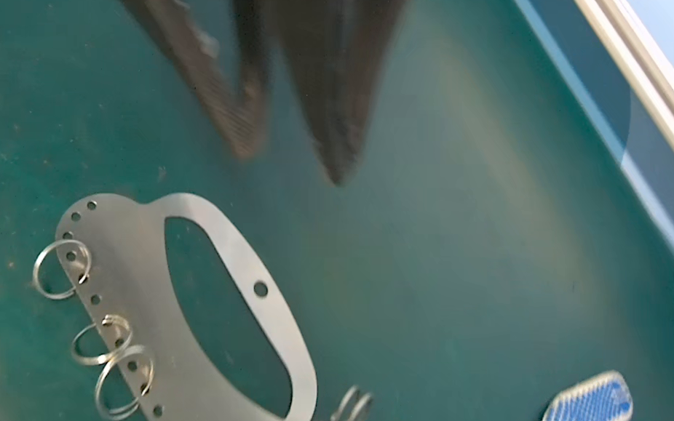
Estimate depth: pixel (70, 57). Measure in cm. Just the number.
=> 23.7
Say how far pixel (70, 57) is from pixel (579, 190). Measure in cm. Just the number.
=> 44.1
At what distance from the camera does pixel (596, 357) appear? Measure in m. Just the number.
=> 0.390
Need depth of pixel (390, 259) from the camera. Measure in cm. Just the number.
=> 30.8
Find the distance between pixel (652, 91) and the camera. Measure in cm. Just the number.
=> 48.3
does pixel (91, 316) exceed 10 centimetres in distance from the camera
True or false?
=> True
